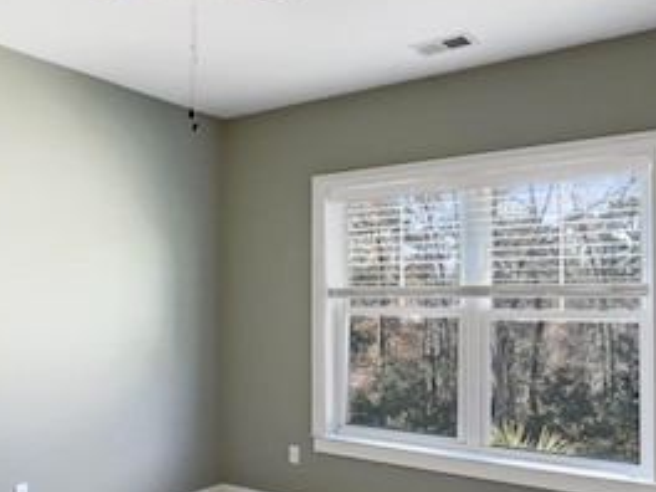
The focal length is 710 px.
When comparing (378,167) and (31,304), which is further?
(378,167)

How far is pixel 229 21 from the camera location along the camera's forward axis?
10.9ft

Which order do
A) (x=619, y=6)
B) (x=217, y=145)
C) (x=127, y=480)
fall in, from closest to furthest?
(x=619, y=6), (x=127, y=480), (x=217, y=145)

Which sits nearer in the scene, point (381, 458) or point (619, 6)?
point (619, 6)

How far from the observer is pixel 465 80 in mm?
4079

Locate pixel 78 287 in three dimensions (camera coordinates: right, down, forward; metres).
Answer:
(-1.38, 0.23, 3.79)

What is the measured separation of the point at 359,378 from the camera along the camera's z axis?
440 cm

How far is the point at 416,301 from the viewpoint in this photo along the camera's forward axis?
4.21 m

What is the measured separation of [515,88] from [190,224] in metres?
2.06

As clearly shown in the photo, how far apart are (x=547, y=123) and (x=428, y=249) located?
2.91 ft

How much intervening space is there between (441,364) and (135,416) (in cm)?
182

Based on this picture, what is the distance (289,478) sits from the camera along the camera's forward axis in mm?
4417

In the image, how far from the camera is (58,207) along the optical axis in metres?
3.72

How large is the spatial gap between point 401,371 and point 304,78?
1.75 meters

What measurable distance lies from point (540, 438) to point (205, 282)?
229cm

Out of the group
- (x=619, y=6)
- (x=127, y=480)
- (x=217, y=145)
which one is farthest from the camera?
(x=217, y=145)

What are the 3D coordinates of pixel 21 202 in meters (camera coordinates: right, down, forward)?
(-1.55, -0.21, 3.52)

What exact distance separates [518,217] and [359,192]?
94cm

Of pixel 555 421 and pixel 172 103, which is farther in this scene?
pixel 172 103

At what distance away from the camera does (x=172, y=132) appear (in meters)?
4.55

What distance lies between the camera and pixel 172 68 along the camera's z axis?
3.90 meters

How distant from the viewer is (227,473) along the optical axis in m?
4.68

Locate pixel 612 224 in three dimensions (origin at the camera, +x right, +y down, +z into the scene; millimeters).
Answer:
(1337, -67, 3654)
